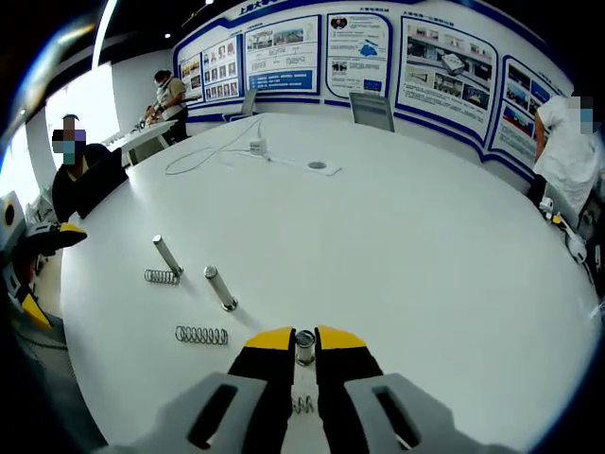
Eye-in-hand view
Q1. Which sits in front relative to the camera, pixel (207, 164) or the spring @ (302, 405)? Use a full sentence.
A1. Comparing pixel (207, 164) and the spring @ (302, 405), the smaller distance from the camera belongs to the spring @ (302, 405).

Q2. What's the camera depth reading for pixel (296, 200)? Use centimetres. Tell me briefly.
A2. The distance between the lens and pixel (296, 200) is 31.7cm.

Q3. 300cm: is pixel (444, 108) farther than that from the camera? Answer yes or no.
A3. no

